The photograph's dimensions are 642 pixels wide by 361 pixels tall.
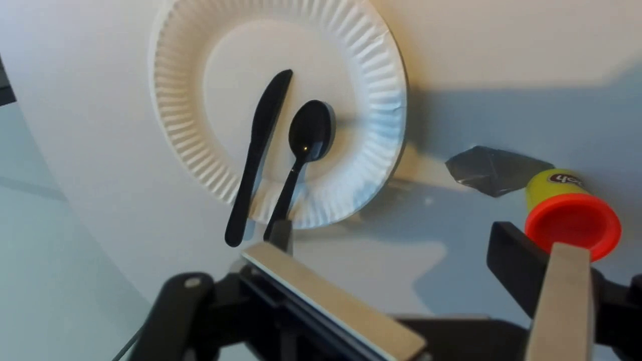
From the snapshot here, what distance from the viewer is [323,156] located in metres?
0.313

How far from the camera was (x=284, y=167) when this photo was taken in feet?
1.107

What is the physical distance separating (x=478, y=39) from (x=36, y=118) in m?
0.462

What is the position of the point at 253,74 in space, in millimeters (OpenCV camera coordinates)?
(-58, -89, 304)

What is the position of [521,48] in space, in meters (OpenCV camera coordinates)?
(0.128, -0.086, 0.236)

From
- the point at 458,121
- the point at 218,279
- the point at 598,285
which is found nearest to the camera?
the point at 598,285

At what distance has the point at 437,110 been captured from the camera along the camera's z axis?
272 millimetres

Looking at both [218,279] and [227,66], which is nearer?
[227,66]

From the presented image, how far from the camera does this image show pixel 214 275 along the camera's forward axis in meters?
0.454

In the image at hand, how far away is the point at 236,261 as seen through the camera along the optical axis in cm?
41.4

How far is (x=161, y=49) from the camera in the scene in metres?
0.305

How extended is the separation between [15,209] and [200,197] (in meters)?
0.958

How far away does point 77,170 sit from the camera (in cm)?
44.0

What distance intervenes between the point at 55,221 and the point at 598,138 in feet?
4.068

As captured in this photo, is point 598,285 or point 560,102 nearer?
point 598,285

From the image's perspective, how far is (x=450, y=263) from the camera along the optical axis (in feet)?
1.092

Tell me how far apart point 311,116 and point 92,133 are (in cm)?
26.7

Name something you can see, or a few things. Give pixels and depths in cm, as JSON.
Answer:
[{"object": "knife", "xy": [257, 146], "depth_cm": 32.3}]
